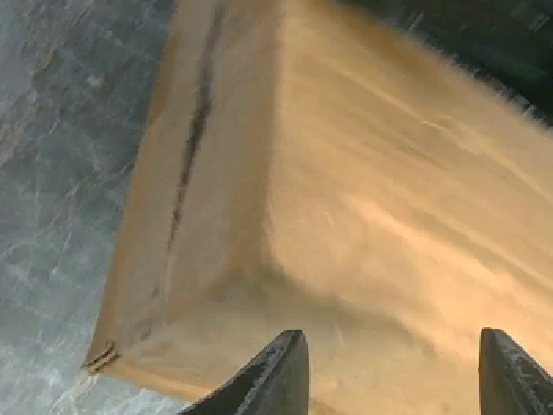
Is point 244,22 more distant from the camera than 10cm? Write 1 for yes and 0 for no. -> 1
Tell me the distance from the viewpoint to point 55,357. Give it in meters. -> Close to 0.288m.
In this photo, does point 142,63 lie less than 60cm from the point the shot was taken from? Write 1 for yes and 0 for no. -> 1
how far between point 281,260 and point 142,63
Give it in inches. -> I get 7.3in.
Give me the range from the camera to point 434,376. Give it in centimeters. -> The depth is 16.7cm.
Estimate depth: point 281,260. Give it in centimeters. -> Estimated at 14.4cm.
